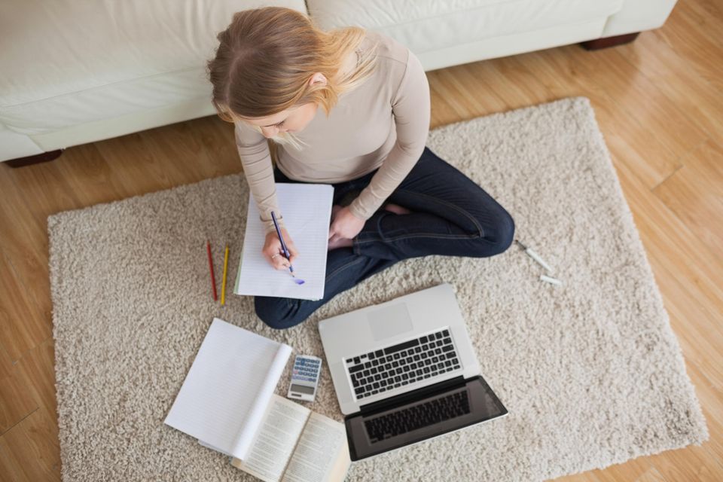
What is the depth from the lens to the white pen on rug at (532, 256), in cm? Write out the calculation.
Edge pixels: (515, 239), (553, 272)
True span parallel to the image plane ~ 13.6 cm
Span in the image = sqrt((553 - 515)**2 + (272 - 239)**2) = 50 px
Focal length ~ 510 px
Distance from the camera = focal length * true span / span in the image = 510 * 13.6 / 50 = 138.7 cm
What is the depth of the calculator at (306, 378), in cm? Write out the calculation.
Edge pixels: (309, 355), (300, 400)
True span parallel to the image plane ~ 11.8 cm
Span in the image = sqrt((309 - 300)**2 + (400 - 355)**2) = 46 px
Distance from the camera = focal length * true span / span in the image = 510 * 11.8 / 46 = 130.8 cm
